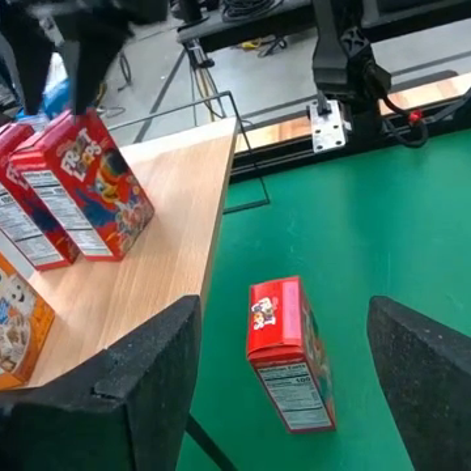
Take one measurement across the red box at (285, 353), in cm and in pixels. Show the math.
Real size ≈ 13.5 cm
Edges: (263, 282), (311, 431)
Apparent size = √((311 - 263)² + (431 - 282)²) = 157 px
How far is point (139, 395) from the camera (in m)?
0.064
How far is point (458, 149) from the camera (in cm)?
58.9
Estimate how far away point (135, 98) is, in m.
3.731
